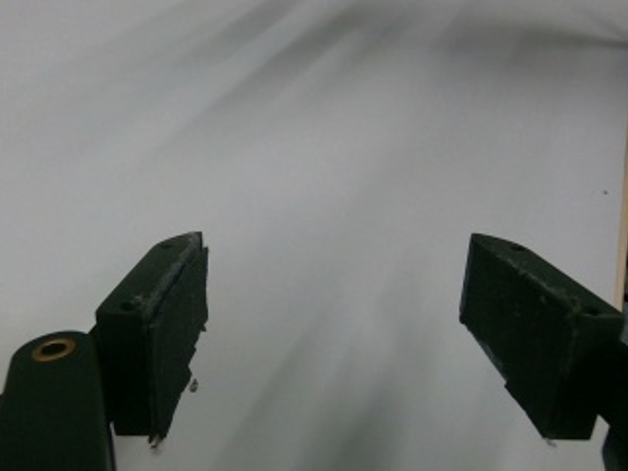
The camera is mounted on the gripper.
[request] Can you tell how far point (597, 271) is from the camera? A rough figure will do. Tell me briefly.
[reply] Roughly 167mm from the viewpoint.
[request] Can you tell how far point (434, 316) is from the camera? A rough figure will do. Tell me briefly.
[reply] Roughly 153mm from the viewpoint.
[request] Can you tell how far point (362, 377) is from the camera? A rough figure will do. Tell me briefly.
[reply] Roughly 138mm from the viewpoint.
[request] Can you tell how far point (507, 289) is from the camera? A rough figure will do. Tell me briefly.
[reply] Roughly 87mm from the viewpoint.
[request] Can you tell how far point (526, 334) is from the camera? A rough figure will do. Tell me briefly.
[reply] Roughly 81mm from the viewpoint.
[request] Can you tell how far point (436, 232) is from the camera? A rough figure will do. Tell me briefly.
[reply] Roughly 177mm from the viewpoint.
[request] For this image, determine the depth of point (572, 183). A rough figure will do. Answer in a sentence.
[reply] Its depth is about 198mm.
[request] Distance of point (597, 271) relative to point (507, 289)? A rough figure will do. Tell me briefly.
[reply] Around 107mm, point to point.
